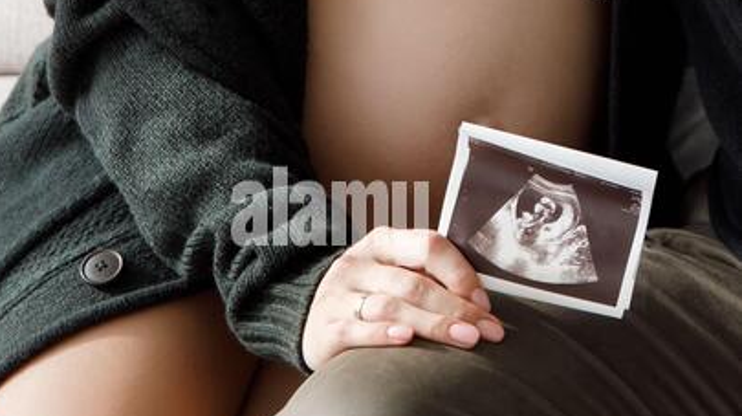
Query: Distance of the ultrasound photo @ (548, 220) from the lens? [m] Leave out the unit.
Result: 0.765
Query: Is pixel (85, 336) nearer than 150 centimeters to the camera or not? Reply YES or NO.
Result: YES
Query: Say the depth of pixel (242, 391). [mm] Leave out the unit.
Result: 857
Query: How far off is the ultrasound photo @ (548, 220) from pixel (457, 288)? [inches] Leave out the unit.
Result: 2.5
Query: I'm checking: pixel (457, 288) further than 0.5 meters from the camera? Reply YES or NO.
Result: YES
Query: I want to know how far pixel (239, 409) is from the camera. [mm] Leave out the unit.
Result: 850
